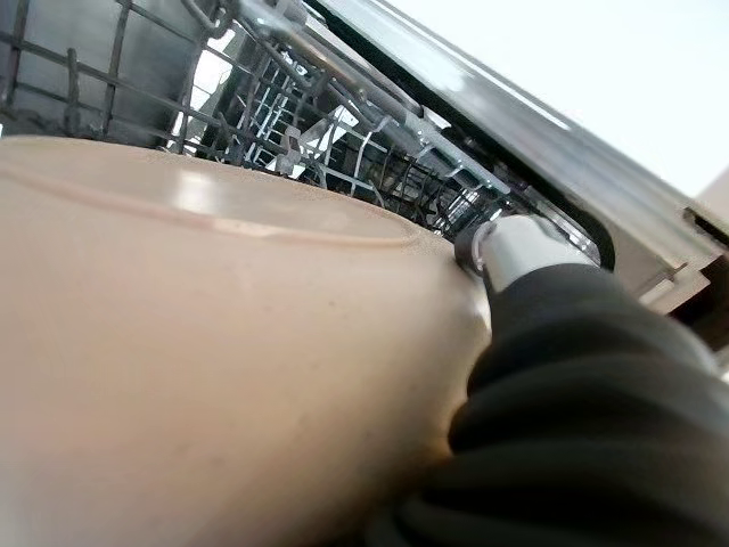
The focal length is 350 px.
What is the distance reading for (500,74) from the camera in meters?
0.22

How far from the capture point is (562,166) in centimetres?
22.1

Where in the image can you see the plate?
(228, 342)
